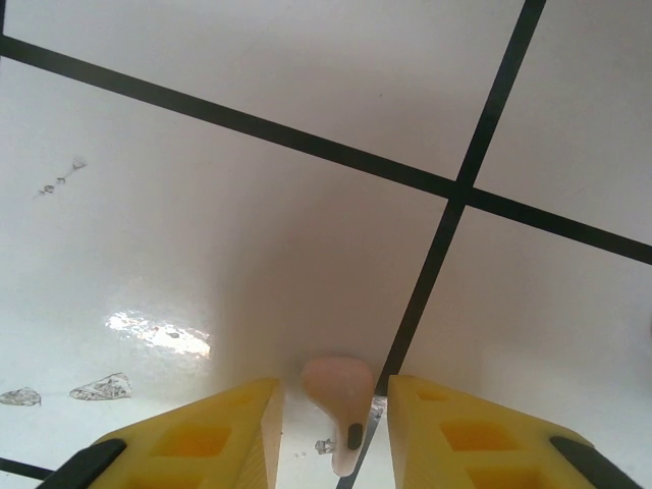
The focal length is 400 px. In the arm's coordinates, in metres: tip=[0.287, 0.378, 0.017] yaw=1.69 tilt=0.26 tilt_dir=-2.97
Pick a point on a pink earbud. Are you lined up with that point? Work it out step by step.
Pink earbud: at (338, 391)
Where the gripper would land: (334, 397)
Gap right in the image ≈ 0.000 m
Gap up in the image ≈ 0.002 m
Image right, in the arm's axes = (cos(yaw), sin(yaw)) = (cos(1.69), sin(1.69)) = (-0.119, 0.993)
Image up, in the arm's axes = (-sin(yaw), cos(yaw)) = (-0.993, -0.119)
Move = gap right × image right + gap up × image up = 0.000 × (-0.119, 0.993) + 0.002 × (-0.993, -0.119) = (-0.002, 0.000) m
Target = tip + move = (0.287, 0.378) + (-0.002, 0.000) = (0.285, 0.378) m
Distance to move = √((-0.002)² + 0.000²) = 0.002 m
Lined up (within 0.02 m)? 0.002 < 0.02, so yes
